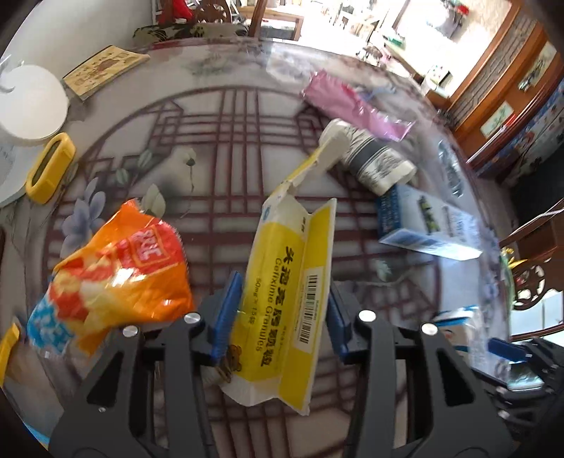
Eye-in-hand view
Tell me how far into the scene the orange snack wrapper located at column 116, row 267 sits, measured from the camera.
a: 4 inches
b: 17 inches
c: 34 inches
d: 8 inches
a
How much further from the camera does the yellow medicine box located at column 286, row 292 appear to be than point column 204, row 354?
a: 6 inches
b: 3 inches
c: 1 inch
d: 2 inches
d
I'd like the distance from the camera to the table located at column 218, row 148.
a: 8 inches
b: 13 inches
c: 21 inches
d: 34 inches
a
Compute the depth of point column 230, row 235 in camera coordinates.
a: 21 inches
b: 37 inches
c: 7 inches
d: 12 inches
c
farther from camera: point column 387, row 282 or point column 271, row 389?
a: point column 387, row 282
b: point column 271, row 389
a
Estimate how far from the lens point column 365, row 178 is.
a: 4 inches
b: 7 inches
b
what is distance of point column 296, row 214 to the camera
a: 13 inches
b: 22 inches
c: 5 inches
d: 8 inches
c
